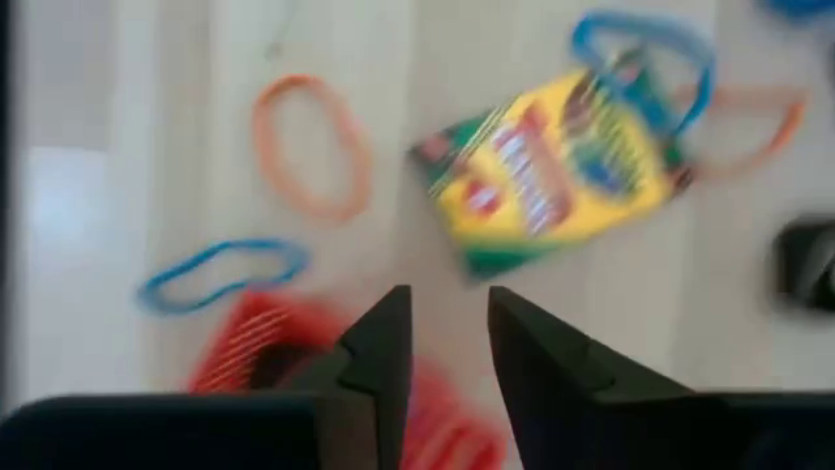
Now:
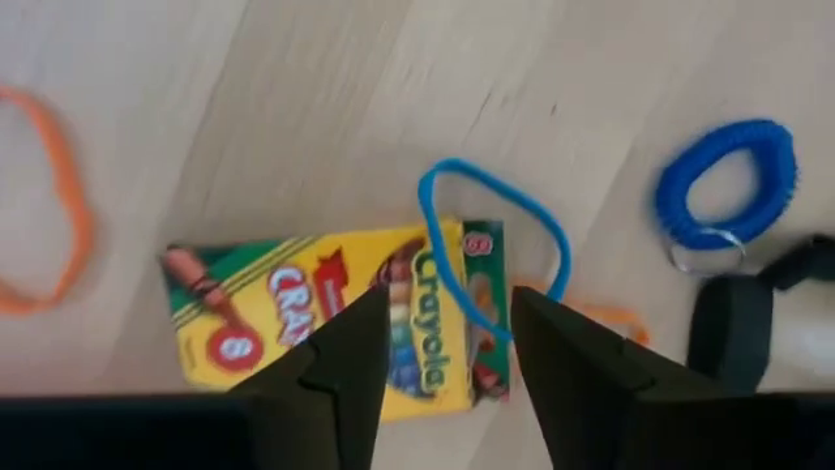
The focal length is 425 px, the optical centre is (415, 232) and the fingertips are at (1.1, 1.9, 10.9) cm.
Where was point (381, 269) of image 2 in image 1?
[568, 106]
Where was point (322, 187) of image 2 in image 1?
[505, 66]
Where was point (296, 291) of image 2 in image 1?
[513, 142]
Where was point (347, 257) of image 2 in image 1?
[541, 105]
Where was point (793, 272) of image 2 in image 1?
out of view
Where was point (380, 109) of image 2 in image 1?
out of view
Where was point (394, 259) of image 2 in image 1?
[574, 96]
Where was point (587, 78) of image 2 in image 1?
out of view
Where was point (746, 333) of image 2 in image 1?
out of view
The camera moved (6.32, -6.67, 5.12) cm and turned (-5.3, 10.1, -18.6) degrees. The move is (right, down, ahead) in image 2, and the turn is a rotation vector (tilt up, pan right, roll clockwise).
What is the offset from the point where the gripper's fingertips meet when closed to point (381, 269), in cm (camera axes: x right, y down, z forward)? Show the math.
Match in image 1: (568, 106)
Lens distortion: small
Without the rotation = (568, 106) rotated by (5.3, -10.1, 18.6) degrees = (528, 113)
Shift in y = 113 - 269 = -156 px
Pixels from centre = 113 - 232 = -119 px
Depth = (focal length * move down - pixels from centre * move ahead) / shift = (425 * (-6.67) - (-119) * 5.12) / (-156) = (-2834.75 - (-609.28)) / (-156) = -2225.47 / (-156) = 14.3 cm
Right of the camera = (x - centre x) * depth / focal length = (381 - 415) * 14.3 / 425 = -1.1 cm
Down from the camera = (y - centre y) * depth / focal length = (269 - 232) * 14.3 / 425 = 1.2 cm
From the fingertips = (right, down, depth) - fingertips = (-1.1, 1.2, 14.3) - (1.1, 1.9, 10.9) = (-2.2, -0.7, 3.4) cm
Would closing now pinch that exact spot? no
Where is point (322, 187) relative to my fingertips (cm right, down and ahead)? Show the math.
Match in image 1: (505, 66)
Lens distortion: small
Without the rotation = (505, 66) rotated by (5.3, -10.1, 18.6) degrees = (486, 52)
Shift in x = 486 - 322 = 164 px
Pixels from centre = 486 - 415 = 71 px
Depth = (focal length * move right - pixels from centre * move ahead) / shift = (425 * 6.32 - 71 * 5.12) / 164 = (2686 - 363.52) / 164 = 2322.48 / 164 = 14.2 cm
Right of the camera = (x - centre x) * depth / focal length = (322 - 415) * 14.2 / 425 = -3.1 cm
Down from the camera = (y - centre y) * depth / focal length = (187 - 232) * 14.2 / 425 = -1.5 cm
From the fingertips = (right, down, depth) - fingertips = (-3.1, -1.5, 14.2) - (1.1, 1.9, 10.9) = (-4.2, -3.4, 3.3) cm
Would closing now pinch that exact spot? no
